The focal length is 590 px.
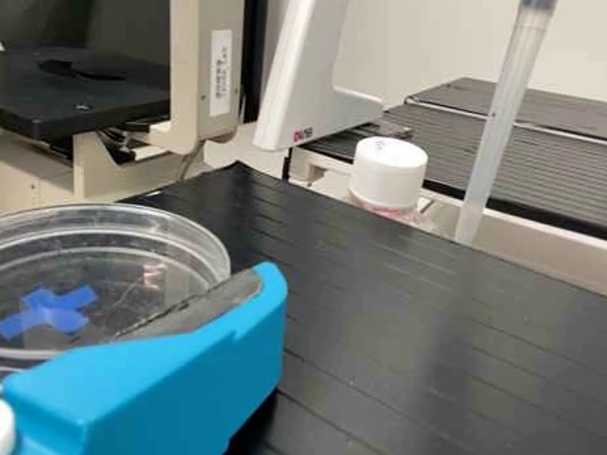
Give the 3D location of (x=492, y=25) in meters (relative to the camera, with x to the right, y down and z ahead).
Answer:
(0.359, -0.384, 1.116)

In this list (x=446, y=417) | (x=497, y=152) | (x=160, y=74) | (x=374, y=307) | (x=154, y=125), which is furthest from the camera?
(x=160, y=74)

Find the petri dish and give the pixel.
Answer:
(68, 286)

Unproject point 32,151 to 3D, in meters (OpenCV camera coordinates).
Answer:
(-0.222, -0.062, 0.485)

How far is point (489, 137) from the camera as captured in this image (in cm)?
32.1

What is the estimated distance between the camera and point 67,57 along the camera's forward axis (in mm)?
550

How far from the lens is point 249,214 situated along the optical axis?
1.036ft

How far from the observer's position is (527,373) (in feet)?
0.709

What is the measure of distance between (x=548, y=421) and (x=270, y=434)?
0.298 feet

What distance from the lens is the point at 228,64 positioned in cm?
38.7

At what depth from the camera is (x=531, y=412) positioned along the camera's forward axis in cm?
19.6

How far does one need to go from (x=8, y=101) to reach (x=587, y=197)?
1.301ft

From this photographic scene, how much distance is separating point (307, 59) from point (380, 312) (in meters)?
0.213

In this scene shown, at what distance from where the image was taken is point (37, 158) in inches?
18.69

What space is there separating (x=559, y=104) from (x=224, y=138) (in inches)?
18.87

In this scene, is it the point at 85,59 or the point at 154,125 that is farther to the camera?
the point at 85,59

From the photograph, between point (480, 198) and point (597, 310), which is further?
point (480, 198)

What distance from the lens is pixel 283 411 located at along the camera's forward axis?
0.181m
